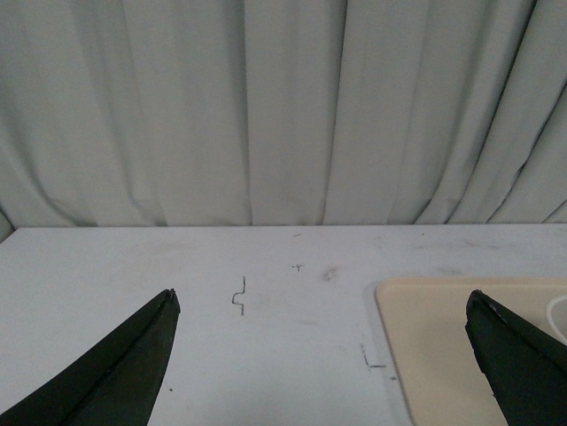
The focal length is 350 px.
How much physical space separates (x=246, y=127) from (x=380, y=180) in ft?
0.707

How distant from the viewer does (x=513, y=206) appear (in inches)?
22.69

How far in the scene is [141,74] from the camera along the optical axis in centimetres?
43.4

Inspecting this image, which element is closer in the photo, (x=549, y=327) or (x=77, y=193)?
(x=549, y=327)

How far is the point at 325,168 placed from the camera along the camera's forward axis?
0.524 metres

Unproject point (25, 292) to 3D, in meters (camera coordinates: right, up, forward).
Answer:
(-0.345, -0.099, 0.469)

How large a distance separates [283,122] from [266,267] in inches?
8.01

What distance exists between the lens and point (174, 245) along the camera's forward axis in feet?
1.837

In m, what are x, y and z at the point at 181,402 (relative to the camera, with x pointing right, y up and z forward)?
(-0.097, -0.176, 0.335)

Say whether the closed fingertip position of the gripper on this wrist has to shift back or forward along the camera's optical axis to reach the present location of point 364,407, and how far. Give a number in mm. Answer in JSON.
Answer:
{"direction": "forward", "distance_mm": 227}

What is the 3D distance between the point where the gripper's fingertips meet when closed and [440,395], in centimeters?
31.2

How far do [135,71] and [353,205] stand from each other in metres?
0.363

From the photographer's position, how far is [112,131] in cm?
48.5

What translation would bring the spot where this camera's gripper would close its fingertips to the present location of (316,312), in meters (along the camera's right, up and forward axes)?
(0.032, -0.095, 0.334)

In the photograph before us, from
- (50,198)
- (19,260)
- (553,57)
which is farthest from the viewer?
(50,198)

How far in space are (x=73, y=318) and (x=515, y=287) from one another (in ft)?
1.878

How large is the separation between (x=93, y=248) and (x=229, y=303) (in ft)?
0.856

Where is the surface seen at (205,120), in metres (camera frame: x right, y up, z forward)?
(-0.104, 0.131, 0.474)

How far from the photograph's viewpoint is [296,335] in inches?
15.95

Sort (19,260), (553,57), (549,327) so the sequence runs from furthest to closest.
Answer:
(19,260) → (553,57) → (549,327)

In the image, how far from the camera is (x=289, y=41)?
1.363 ft

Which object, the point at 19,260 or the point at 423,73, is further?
the point at 19,260

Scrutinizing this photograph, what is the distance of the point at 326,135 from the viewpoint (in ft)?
1.609

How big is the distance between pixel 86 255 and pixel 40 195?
0.126 m

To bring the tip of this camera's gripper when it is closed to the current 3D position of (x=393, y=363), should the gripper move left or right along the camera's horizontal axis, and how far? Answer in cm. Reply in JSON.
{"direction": "right", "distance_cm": 10.8}

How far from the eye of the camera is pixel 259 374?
1.185 ft

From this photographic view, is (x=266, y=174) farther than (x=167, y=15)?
Yes
